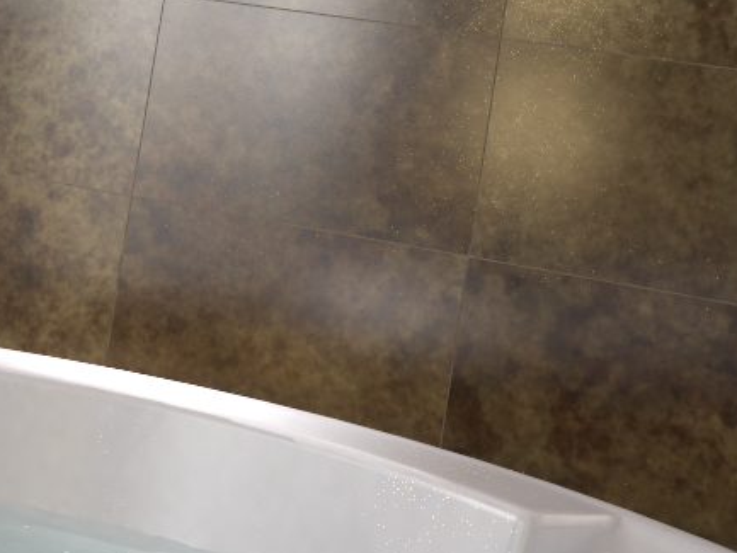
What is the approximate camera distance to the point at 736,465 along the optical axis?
7.71 ft

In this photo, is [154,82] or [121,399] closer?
[121,399]

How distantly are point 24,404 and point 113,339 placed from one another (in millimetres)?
958

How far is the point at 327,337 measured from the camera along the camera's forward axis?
2.47 meters

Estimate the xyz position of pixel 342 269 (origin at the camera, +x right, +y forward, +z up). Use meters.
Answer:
(-0.04, 2.46, 0.01)

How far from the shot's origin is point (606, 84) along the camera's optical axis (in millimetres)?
2356

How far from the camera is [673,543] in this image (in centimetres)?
139

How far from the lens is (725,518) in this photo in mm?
2358

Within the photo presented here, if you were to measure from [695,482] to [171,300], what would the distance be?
0.88 meters

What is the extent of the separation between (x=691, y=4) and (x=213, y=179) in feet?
2.73

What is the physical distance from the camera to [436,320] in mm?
2435

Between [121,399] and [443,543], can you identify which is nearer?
[443,543]

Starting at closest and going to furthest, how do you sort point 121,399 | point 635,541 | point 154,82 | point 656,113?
point 635,541
point 121,399
point 656,113
point 154,82

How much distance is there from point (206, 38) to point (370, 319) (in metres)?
0.55

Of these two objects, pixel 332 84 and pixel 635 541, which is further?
pixel 332 84

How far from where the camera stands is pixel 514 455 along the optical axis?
2.42 meters

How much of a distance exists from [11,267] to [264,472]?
1.18 m

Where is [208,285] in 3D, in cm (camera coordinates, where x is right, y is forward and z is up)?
(-27, 251, -1)

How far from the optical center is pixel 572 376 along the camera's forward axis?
2395 mm

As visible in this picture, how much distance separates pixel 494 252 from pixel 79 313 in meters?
0.73

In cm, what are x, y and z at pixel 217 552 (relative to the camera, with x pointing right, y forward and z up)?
(-16, 154, -27)

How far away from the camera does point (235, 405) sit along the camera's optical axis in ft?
5.32

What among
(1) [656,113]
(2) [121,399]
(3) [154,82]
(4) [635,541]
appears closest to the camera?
(4) [635,541]
